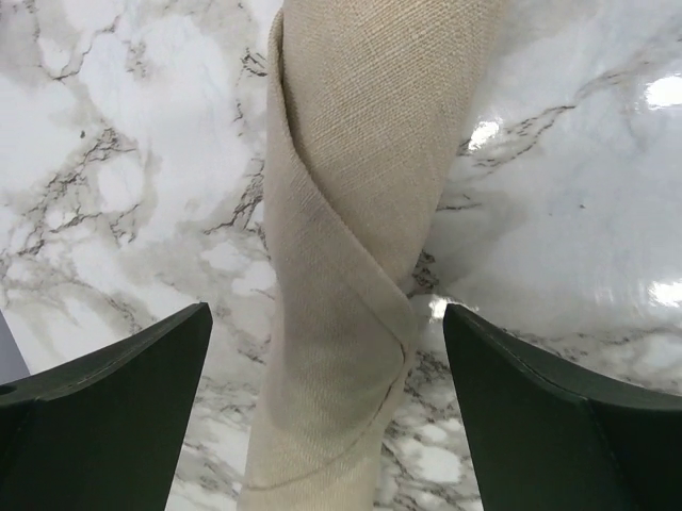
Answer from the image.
How far does the hand need to go straight ahead to be even with the tan woven cloth napkin at pixel (373, 77)?
0.022 m
Which way must you shift to be aligned with the tan woven cloth napkin at pixel (373, 77): left or right?
right
